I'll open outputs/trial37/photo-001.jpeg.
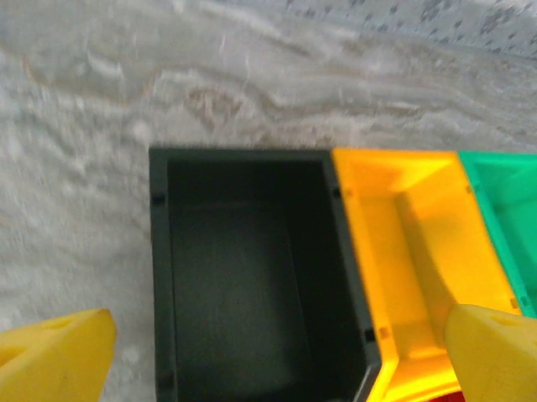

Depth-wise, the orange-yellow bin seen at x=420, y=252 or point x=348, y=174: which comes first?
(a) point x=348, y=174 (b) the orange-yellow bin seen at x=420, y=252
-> a
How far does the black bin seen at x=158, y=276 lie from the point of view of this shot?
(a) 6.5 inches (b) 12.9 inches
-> a
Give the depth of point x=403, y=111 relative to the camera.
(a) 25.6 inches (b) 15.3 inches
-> b
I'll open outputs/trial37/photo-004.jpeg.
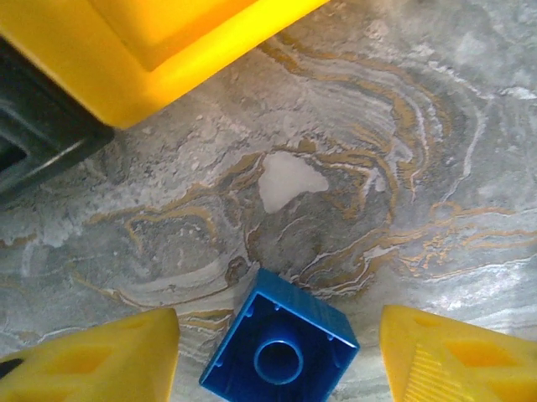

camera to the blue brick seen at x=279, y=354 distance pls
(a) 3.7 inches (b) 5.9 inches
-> a
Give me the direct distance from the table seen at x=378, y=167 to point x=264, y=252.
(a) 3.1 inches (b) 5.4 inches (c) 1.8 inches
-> c
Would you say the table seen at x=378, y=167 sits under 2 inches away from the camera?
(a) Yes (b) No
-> b
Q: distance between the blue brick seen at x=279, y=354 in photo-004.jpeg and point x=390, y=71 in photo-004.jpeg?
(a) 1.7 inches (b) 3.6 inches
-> b
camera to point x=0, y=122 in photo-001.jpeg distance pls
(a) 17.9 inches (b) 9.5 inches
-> b
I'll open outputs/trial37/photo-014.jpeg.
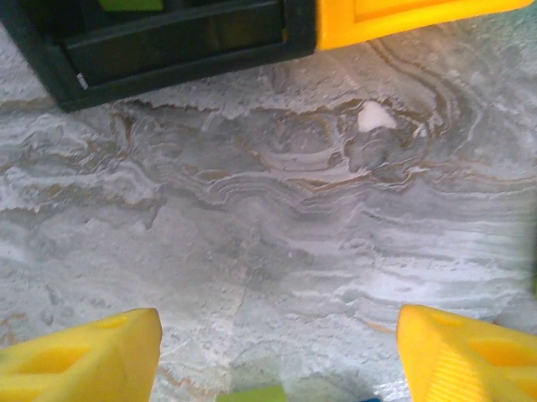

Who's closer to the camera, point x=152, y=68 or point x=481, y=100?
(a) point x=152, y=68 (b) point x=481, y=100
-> a
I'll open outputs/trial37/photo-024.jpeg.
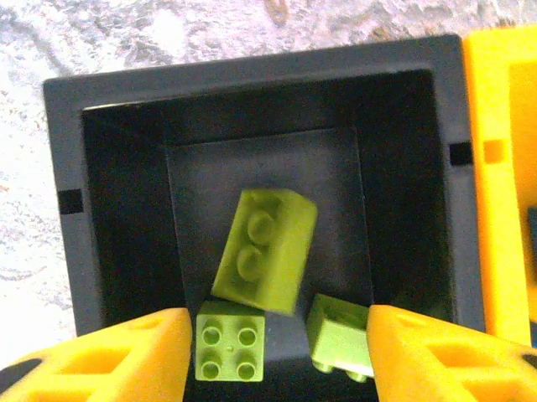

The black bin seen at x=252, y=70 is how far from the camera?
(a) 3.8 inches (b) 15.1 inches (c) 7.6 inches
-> a
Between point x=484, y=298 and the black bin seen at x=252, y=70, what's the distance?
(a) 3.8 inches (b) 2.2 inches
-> a
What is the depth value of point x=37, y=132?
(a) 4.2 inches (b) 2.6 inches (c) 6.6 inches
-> c
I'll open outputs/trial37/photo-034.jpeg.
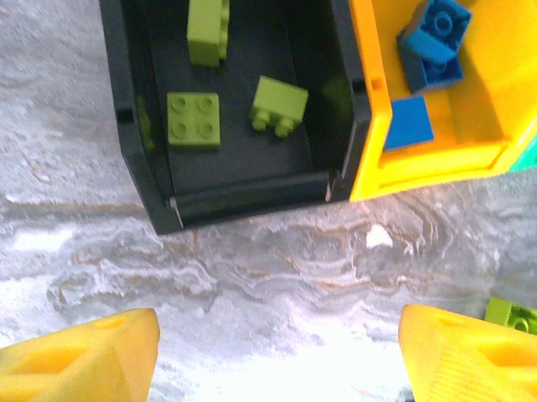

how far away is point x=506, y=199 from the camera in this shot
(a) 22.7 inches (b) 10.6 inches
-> b
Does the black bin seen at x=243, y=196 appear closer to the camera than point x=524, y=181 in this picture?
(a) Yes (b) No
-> a
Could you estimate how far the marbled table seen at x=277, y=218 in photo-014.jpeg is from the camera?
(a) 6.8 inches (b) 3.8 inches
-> a
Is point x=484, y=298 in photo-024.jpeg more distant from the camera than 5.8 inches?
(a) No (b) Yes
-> a
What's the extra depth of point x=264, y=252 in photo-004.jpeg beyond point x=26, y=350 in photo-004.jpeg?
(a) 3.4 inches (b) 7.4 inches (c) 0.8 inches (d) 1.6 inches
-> d
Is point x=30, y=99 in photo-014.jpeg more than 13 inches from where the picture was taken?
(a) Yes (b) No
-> b
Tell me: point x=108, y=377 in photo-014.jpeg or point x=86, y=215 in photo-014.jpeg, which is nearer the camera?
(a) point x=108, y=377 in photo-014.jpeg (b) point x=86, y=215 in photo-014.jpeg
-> a
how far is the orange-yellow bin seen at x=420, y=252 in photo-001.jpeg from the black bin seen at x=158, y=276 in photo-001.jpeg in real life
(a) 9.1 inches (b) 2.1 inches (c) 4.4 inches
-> a
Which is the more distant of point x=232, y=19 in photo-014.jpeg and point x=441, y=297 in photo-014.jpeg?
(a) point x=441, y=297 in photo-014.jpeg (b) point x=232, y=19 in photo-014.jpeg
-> a
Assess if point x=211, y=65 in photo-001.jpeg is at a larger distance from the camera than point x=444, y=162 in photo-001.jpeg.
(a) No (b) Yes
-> b
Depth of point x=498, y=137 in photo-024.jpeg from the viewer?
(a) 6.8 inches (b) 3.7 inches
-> b
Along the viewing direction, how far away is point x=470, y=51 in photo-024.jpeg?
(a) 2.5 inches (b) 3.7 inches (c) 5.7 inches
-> b
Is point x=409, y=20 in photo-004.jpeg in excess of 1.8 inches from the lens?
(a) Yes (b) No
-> a
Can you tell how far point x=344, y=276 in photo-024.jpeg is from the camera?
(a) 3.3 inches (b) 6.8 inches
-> b
